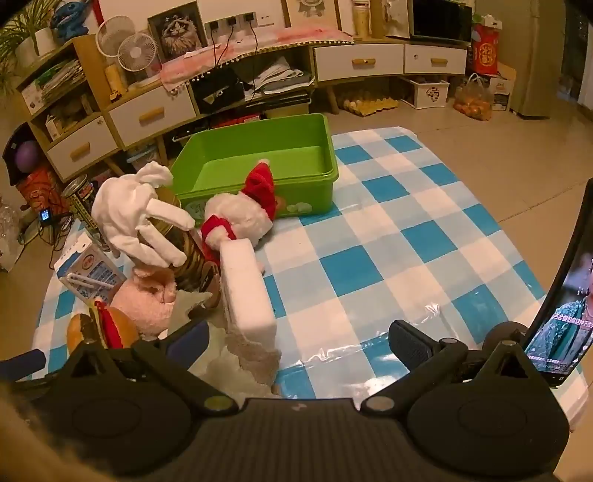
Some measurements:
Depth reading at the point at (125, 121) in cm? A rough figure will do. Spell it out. ninety-one centimetres
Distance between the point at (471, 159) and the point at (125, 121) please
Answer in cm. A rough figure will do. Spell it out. one hundred forty-seven centimetres
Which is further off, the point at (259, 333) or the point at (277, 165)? the point at (277, 165)
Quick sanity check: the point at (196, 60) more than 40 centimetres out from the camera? yep
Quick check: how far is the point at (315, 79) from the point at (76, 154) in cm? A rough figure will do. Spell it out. one hundred fifteen centimetres
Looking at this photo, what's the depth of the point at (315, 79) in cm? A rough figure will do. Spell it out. one hundred three centimetres
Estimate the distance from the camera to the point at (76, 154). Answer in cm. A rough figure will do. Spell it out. ninety centimetres
